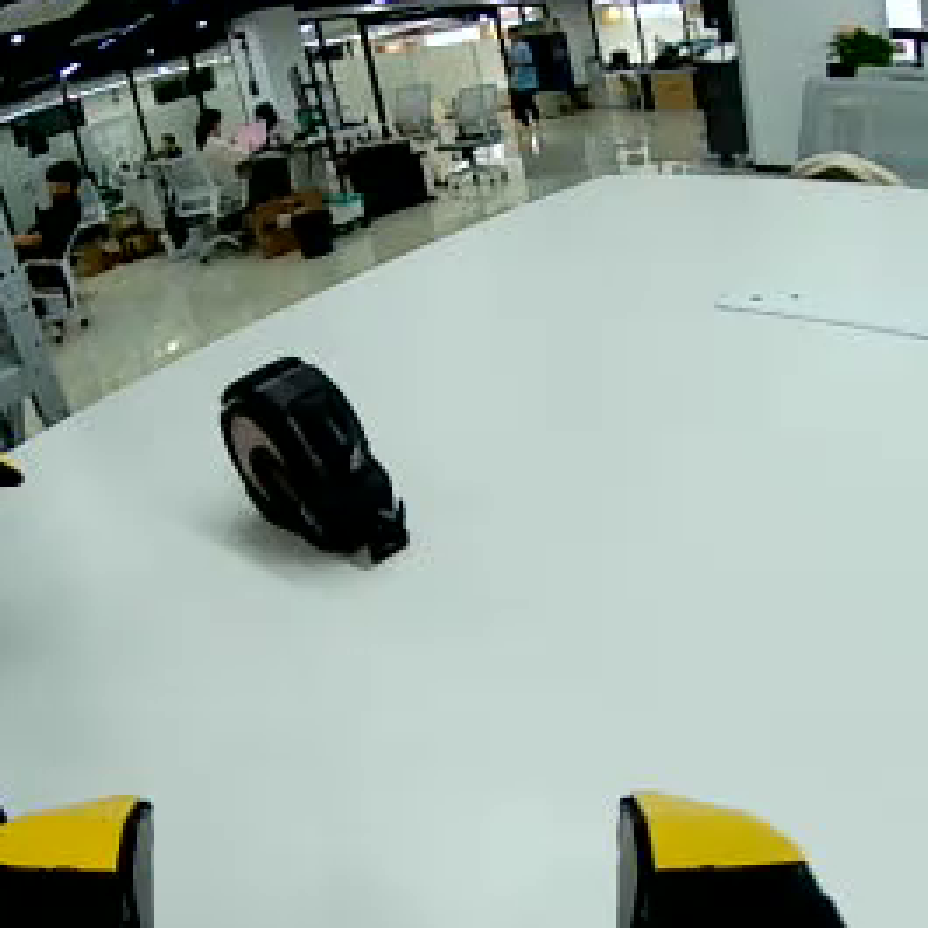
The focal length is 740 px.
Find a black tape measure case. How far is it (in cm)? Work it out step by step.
Position in the image: (313, 474)
Edge pixels: (260, 369), (351, 551)
Apparent size = √((351 − 260)² + (551 − 369)²) = 203 px
Physical size ≈ 9.8 cm
Depth = focal length × physical size ÷ apparent size = 740 × 9.8 ÷ 203 = 35.7 cm
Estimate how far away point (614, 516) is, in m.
0.34
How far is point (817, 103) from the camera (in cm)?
106.0
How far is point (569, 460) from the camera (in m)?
0.39
